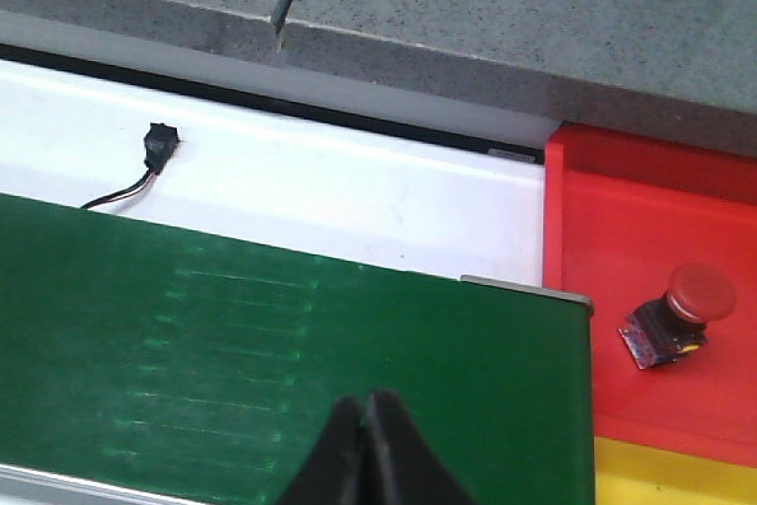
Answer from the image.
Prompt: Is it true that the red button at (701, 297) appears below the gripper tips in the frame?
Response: no

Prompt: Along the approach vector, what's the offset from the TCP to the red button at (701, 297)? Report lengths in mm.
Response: 241

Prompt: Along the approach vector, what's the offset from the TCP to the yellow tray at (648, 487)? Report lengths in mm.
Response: 212

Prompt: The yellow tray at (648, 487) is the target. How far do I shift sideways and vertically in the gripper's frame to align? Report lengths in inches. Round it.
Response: right by 7, down by 7

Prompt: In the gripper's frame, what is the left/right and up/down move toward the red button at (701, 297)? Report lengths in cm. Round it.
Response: right by 19, down by 7

